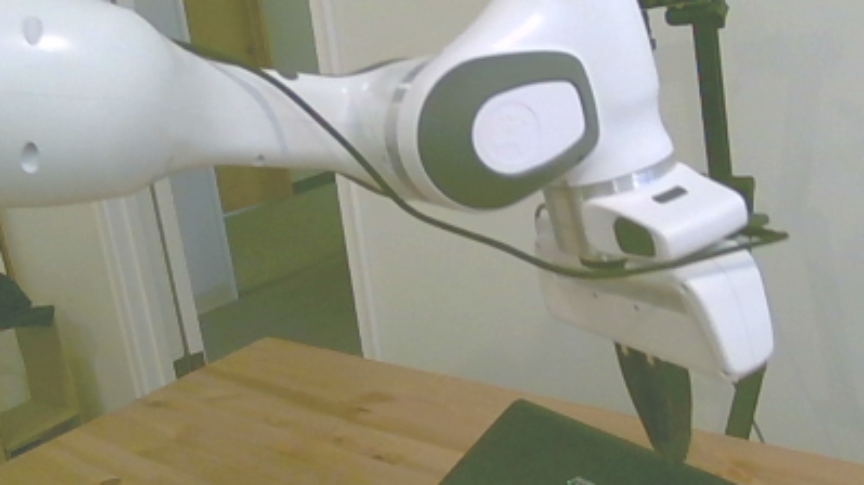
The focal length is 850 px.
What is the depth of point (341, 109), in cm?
56.2
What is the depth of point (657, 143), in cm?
52.0
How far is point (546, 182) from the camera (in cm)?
48.7
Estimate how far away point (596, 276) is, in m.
0.59
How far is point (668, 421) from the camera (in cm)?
58.3
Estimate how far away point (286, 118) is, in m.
0.54
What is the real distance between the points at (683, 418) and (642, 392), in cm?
3.2
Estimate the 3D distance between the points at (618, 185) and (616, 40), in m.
0.09
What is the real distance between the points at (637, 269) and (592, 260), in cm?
4.6
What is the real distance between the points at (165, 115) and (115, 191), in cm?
4.4
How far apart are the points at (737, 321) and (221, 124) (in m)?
0.32
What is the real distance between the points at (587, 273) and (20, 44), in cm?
38.8
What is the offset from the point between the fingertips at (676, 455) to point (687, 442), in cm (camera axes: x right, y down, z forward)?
0.4, -1.2, -1.1
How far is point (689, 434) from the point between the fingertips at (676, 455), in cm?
2.3
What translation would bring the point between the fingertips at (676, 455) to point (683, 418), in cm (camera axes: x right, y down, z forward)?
-0.2, -3.0, -2.0
